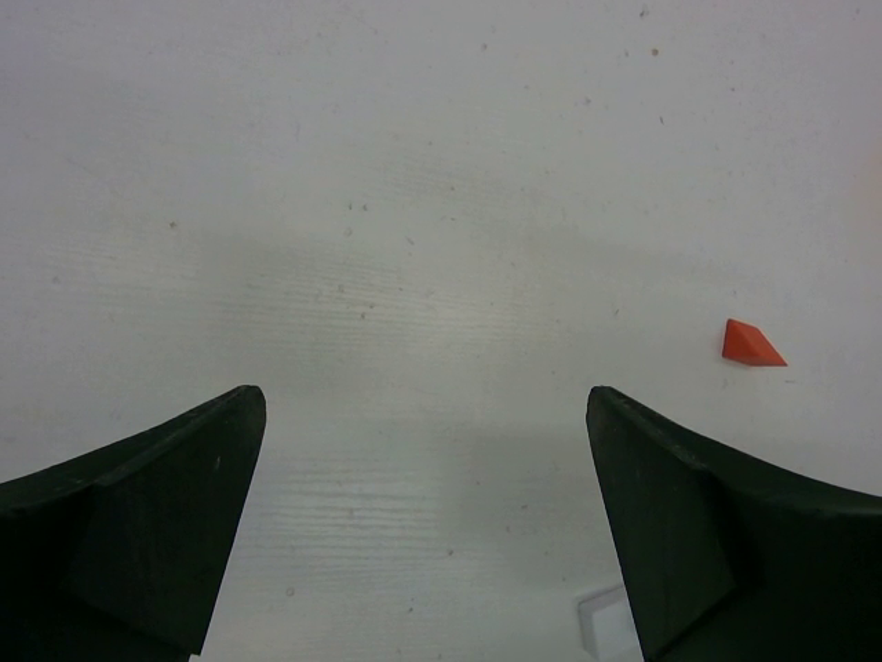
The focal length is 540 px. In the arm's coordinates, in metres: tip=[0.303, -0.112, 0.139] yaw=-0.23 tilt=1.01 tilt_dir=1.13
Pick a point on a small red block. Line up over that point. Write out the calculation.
Small red block: pixel (746, 345)
Going straight down, the gripper lands at: (343, 414)
Error right in the picture ≈ 0.269 m
Error up in the picture ≈ 0.047 m
Picture right, in the arm's axes = (cos(yaw), sin(yaw)) = (cos(-0.23), sin(-0.23)) = (0.974, -0.228)
Picture up, in the arm's axes = (-sin(yaw), cos(yaw)) = (0.228, 0.974)
Move = error right × picture right + error up × picture up = 0.269 × (0.974, -0.228) + 0.047 × (0.228, 0.974) = (0.273, -0.016) m
Target = tip + move = (0.303, -0.112) + (0.273, -0.016) = (0.576, -0.128) m
Length of the move = √(0.273² + (-0.016)²) = 0.273 m
Lined up already (within 0.02 m)? 0.273 ≥ 0.02, so no
